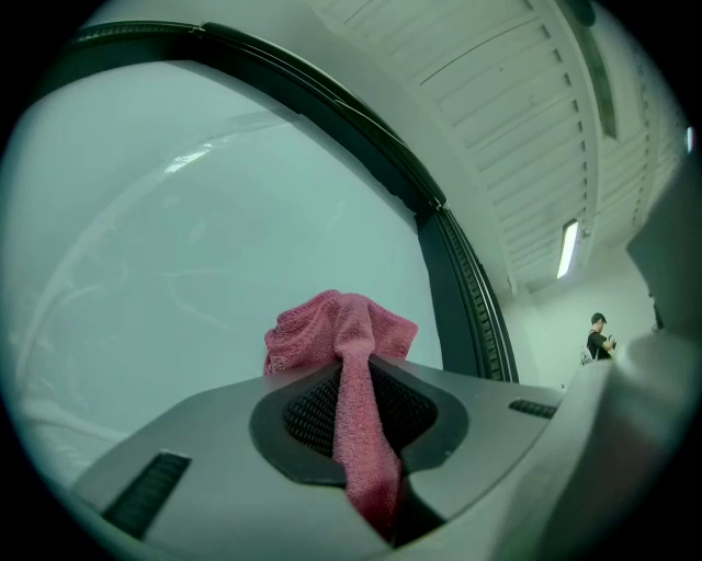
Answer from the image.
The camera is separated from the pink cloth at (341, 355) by 106 mm.
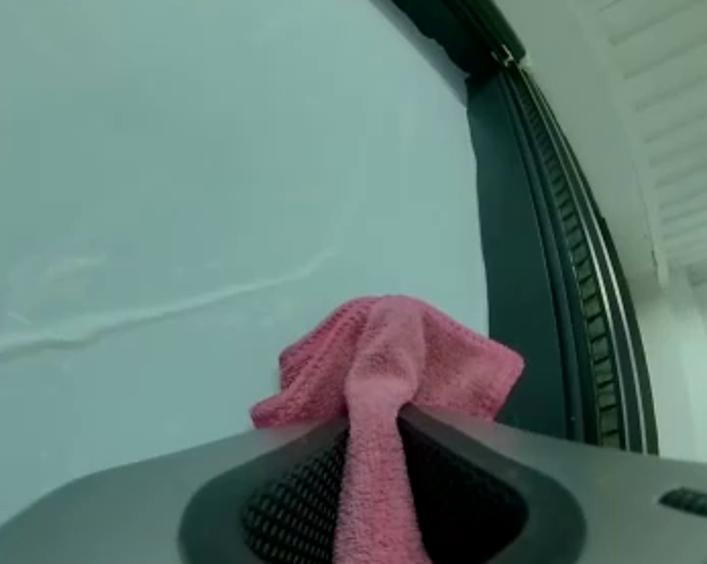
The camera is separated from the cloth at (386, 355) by 114 mm.
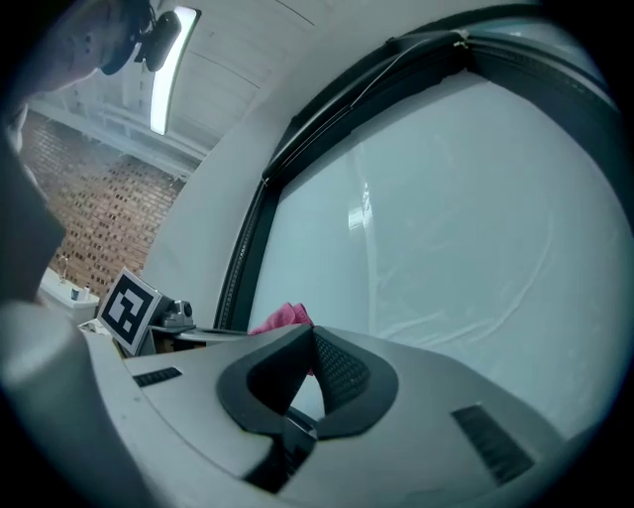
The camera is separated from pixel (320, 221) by 349 mm.
